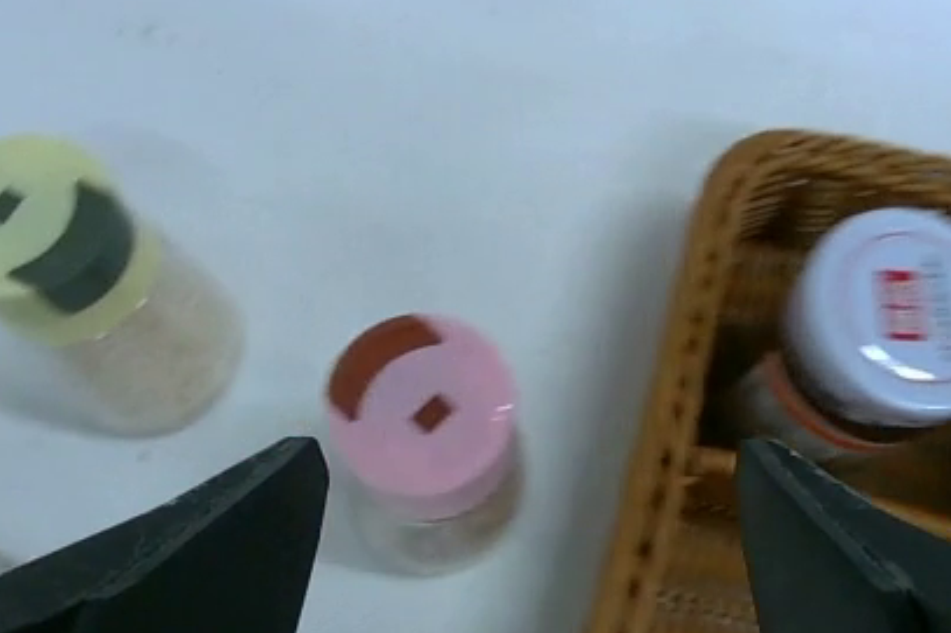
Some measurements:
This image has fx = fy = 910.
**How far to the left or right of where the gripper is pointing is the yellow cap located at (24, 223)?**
Left by 13 cm

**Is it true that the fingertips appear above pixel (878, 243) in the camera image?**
No

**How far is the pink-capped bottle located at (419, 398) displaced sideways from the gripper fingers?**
Left by 3 cm

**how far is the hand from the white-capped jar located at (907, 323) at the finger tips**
Roughly 14 cm

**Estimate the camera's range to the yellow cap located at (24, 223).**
Roughly 23 cm

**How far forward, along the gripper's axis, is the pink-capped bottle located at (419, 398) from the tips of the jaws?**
Roughly 5 cm

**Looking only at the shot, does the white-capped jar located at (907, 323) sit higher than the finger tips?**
Yes

